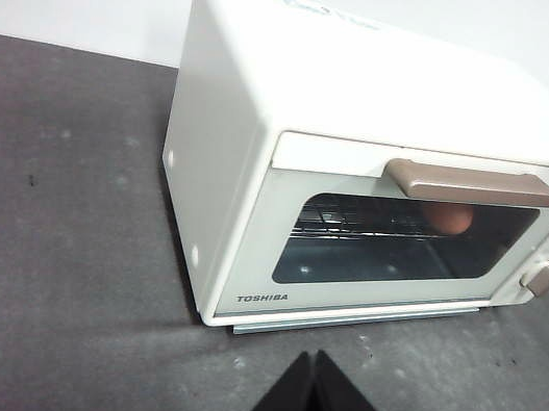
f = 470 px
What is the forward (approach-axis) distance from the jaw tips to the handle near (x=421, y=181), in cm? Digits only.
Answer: 16.7
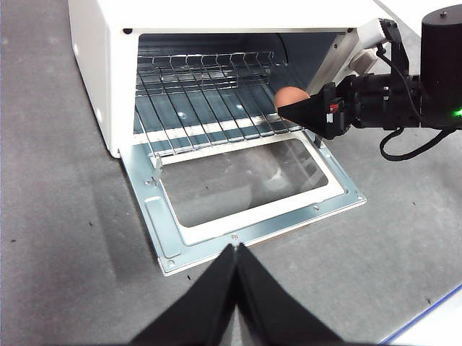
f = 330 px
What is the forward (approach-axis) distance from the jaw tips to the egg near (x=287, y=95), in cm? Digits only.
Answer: 34.2
